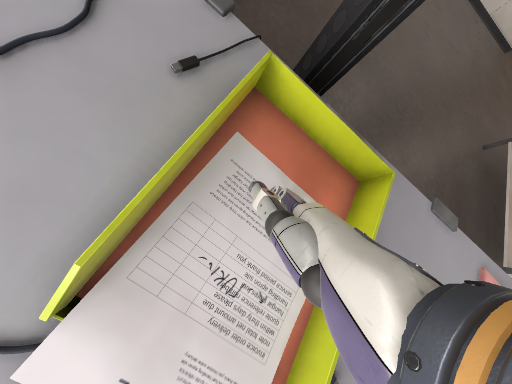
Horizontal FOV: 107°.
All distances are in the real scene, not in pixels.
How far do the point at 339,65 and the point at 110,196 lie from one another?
0.91 metres

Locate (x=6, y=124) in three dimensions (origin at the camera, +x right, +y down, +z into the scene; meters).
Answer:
(-0.238, -0.064, 0.182)

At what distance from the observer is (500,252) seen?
6.783 ft

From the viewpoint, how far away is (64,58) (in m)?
0.21

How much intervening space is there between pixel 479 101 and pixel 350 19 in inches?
136.26

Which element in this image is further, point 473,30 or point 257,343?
point 473,30

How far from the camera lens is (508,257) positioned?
1.65 m

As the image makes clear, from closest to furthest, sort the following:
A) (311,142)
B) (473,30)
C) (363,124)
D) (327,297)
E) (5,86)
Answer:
1. (327,297)
2. (5,86)
3. (311,142)
4. (363,124)
5. (473,30)

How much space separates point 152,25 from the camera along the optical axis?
10.03 inches

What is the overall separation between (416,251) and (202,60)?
509 mm

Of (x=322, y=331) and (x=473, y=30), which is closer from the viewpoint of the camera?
(x=322, y=331)

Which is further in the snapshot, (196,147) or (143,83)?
(143,83)

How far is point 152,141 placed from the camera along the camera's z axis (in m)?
0.23

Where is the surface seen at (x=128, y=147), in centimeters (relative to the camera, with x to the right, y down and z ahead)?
(-14.5, -5.1, 21.8)

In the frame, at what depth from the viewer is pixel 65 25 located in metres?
0.21

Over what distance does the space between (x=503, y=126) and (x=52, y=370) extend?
15.490 ft

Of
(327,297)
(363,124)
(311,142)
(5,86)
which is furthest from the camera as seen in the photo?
(363,124)

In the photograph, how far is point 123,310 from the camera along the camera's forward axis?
0.573ft

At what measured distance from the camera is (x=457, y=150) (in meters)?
2.11

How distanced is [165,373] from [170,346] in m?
0.02

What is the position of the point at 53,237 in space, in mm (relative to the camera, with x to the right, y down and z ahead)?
(-191, 43, 180)

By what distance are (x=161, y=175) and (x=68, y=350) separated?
15.9 cm

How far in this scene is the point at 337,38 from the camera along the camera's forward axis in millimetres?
661
